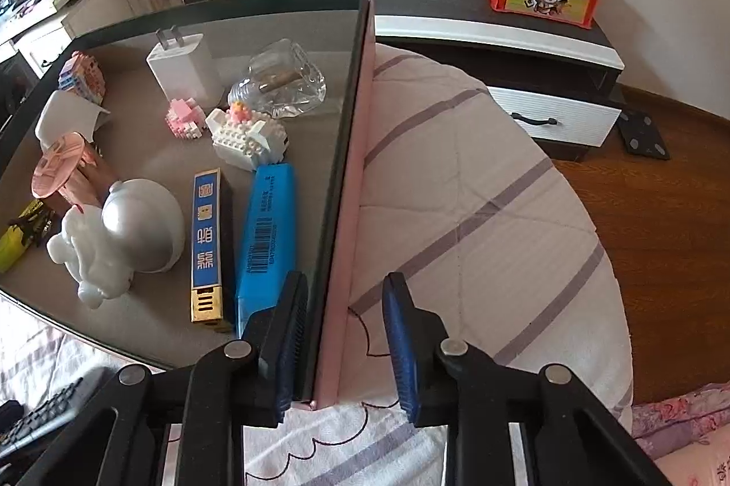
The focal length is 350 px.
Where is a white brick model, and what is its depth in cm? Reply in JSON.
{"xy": [245, 134], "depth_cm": 17.9}
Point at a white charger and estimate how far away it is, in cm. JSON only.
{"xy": [183, 67], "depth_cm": 20.0}
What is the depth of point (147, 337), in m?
0.148
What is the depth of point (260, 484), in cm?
11.1
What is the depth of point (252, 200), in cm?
17.1
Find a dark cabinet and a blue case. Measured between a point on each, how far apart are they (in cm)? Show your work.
Dark cabinet: pixel (492, 27), depth ≈ 78.8 cm
Blue case: pixel (264, 239), depth ≈ 15.7 cm
Gap across the image ≈ 63.0 cm
Depth gap = 78.8 - 15.7 = 63.1 cm
Distance = √(gap across the image² + depth gap²) = √(63.0² + 63.1²) = 89.2 cm
